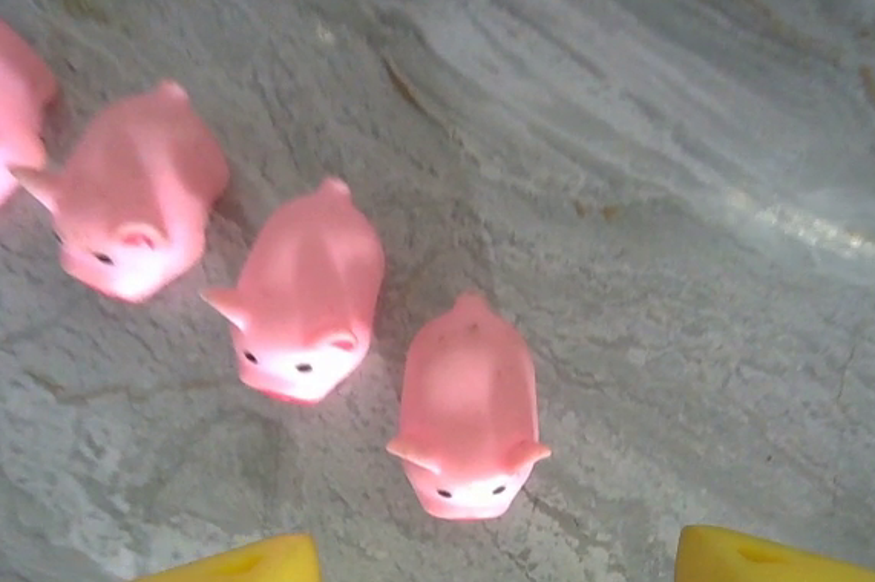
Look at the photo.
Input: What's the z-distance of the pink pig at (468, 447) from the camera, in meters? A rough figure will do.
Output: About 0.12 meters from the camera.
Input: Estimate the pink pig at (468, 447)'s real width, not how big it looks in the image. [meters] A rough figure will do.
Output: I'd estimate 0.03 meters.
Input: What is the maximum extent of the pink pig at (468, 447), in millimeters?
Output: I make the pink pig at (468, 447) about 44 millimeters.
